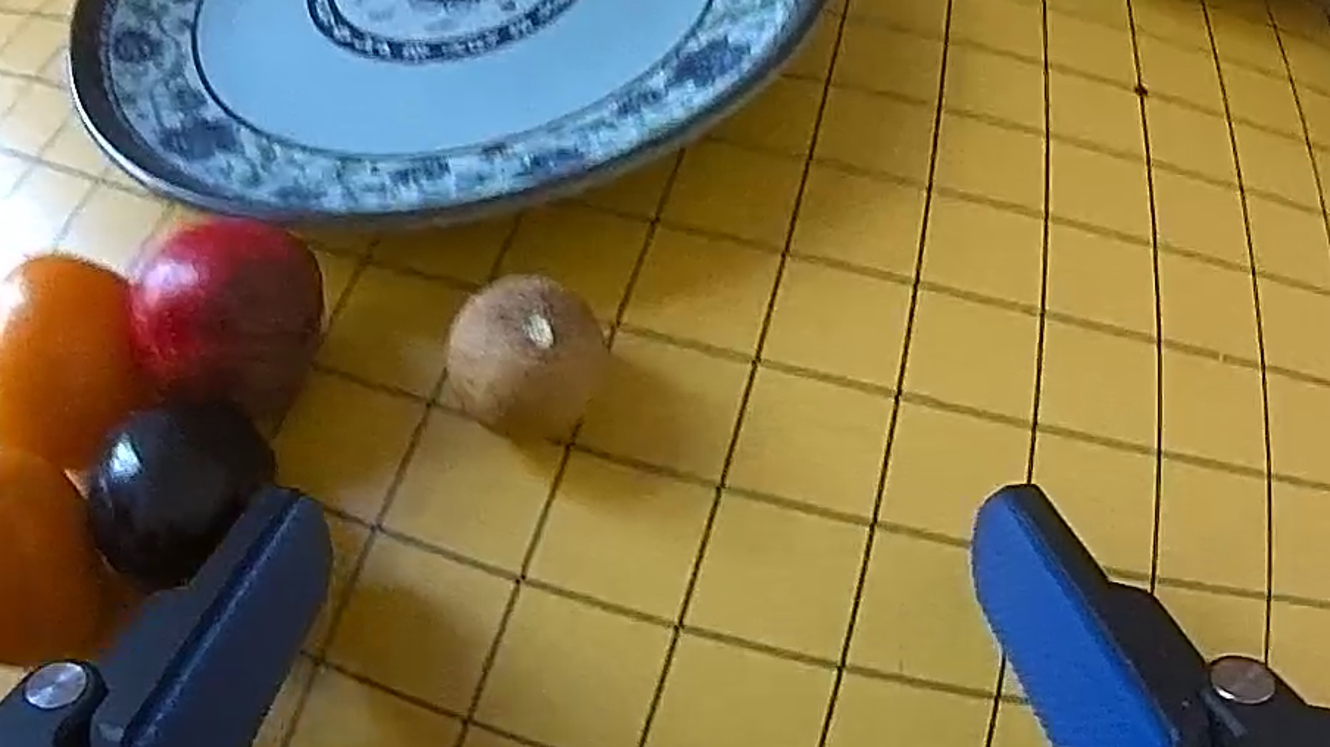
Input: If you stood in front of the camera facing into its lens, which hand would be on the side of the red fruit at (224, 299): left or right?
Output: right
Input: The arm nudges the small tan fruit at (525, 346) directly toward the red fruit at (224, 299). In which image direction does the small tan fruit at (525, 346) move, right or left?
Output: left
